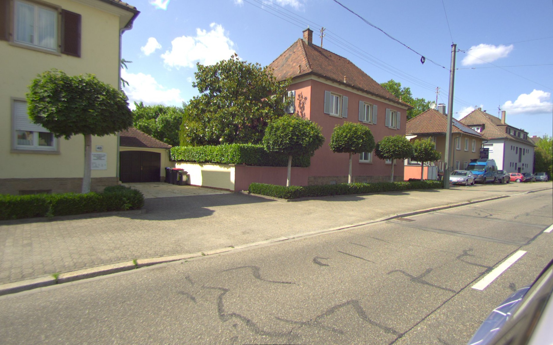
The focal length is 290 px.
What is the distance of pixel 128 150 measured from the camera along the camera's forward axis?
19.0m

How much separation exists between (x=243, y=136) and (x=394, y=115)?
576 inches

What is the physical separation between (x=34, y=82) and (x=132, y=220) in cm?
403

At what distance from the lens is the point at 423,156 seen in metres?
21.7

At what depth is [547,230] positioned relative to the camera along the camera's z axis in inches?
299

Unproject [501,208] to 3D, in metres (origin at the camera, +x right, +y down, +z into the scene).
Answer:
(9.66, 1.61, 12.09)

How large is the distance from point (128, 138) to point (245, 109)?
939cm

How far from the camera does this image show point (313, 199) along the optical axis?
40.1ft

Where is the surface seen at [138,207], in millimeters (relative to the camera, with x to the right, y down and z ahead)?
(-3777, 1033, 8044)

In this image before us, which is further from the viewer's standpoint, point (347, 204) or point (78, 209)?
point (347, 204)

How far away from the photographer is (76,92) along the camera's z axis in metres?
7.05

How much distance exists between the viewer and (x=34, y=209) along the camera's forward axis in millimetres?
6445

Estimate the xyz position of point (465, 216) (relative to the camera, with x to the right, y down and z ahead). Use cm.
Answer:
(656, 155, 976)

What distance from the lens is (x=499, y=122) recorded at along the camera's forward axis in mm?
48363

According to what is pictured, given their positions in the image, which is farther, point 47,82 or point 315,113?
point 315,113

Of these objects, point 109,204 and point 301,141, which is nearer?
point 109,204

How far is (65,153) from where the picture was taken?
31.5 feet

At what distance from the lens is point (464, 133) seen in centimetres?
3419

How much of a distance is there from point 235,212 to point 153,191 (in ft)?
23.8

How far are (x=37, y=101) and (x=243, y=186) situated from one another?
8.84 metres

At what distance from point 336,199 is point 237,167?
4.96 m

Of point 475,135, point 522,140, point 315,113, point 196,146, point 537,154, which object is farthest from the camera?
point 537,154

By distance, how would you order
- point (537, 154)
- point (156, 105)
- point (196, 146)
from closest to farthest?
1. point (196, 146)
2. point (156, 105)
3. point (537, 154)
